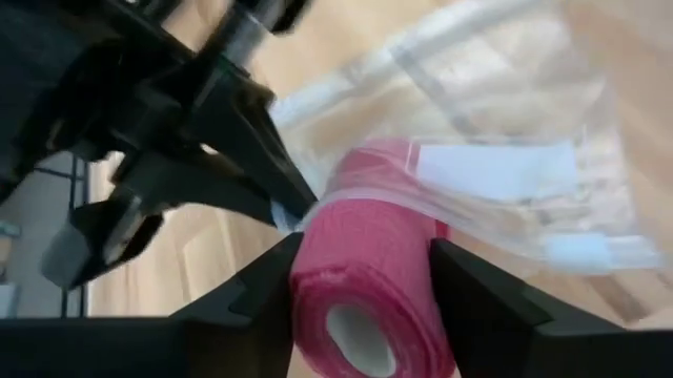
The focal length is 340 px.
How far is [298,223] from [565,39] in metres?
0.16

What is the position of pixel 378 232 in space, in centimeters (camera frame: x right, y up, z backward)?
(1.1, -1.1, -9.2)

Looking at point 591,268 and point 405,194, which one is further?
point 591,268

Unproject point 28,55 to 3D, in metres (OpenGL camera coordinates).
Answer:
(-0.084, 0.037, -0.092)

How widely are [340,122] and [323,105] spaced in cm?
2.3

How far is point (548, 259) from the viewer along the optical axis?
0.472 ft

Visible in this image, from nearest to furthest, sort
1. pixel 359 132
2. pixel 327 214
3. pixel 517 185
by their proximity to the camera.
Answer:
pixel 327 214
pixel 517 185
pixel 359 132

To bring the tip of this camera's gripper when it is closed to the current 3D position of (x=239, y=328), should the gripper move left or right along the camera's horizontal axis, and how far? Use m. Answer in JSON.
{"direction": "left", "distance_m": 0.026}

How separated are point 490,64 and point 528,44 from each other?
0.02 meters

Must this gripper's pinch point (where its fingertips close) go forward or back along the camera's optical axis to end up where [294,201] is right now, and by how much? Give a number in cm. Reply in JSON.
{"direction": "forward", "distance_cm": 4.1}

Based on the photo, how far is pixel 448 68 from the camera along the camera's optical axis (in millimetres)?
200

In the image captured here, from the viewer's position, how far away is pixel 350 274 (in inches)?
3.11

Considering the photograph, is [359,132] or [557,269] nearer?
[557,269]

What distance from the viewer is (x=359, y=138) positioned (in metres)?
0.22

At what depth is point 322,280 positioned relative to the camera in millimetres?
80

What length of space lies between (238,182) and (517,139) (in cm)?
13.4

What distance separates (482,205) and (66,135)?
6.85 inches

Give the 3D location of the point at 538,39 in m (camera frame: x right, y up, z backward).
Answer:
(0.105, 0.079, -0.176)

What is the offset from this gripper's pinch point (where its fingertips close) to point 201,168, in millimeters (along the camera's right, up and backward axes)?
(-68, 28, -33)

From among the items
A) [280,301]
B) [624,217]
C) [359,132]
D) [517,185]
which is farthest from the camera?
[359,132]

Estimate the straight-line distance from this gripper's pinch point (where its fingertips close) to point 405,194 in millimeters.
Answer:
21

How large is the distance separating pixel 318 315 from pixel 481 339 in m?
0.04

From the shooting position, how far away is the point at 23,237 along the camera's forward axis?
235.3 cm

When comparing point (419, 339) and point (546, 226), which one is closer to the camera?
point (419, 339)

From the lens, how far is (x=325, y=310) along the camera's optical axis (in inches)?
3.26

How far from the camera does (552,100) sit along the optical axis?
0.16 meters

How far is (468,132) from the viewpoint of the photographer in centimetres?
18.0
